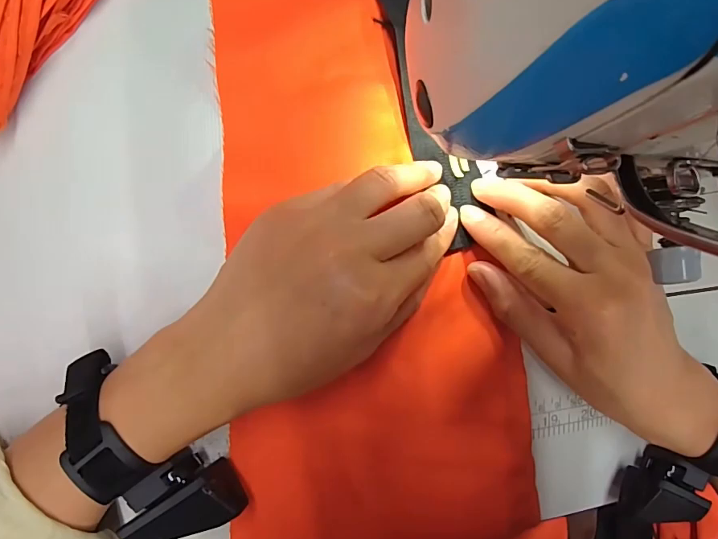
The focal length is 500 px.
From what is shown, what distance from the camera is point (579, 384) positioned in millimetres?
214

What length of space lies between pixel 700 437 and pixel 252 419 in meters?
0.238

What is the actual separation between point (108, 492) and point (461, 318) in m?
0.189

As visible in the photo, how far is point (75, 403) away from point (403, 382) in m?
0.157

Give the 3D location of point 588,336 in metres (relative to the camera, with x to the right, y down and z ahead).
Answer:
(0.098, 0.027, 0.194)

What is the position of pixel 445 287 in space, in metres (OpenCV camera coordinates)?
(0.043, 0.009, 0.245)

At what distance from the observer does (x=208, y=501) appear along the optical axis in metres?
0.203

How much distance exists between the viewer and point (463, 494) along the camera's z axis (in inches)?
9.29

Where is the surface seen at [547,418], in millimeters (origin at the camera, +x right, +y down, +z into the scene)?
(106, 81, 252)

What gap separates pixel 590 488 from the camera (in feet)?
0.828

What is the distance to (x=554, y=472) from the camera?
0.252 meters

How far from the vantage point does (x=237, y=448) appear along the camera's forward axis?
0.799 feet

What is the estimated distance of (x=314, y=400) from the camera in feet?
0.802

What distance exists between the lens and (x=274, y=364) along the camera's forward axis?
0.185m

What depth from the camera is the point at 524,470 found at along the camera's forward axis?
244 mm

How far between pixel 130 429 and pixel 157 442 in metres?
0.013
